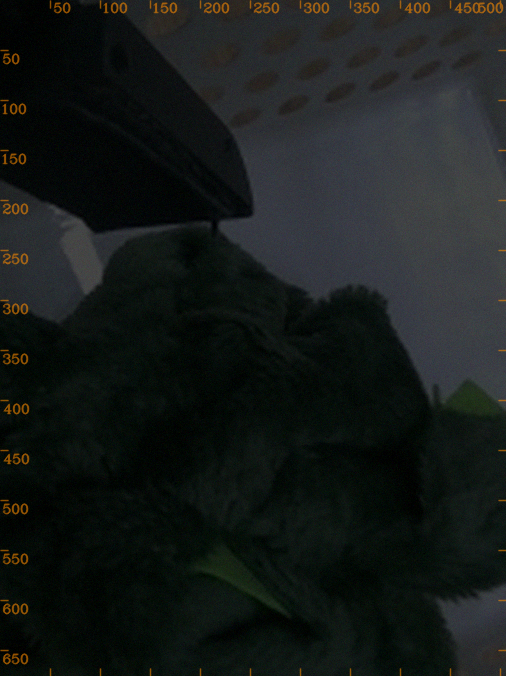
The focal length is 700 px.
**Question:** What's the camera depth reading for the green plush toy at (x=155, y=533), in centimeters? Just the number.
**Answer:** 8.6

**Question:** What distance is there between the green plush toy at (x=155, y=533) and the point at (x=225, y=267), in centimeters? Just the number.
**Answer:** 7.4

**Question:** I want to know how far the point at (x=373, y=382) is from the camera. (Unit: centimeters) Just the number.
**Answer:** 11.8

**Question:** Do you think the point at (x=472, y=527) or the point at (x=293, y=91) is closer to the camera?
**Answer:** point at (x=472, y=527)

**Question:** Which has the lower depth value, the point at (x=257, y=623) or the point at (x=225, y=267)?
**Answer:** point at (x=257, y=623)

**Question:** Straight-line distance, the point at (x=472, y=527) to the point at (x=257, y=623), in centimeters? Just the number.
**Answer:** 3.6

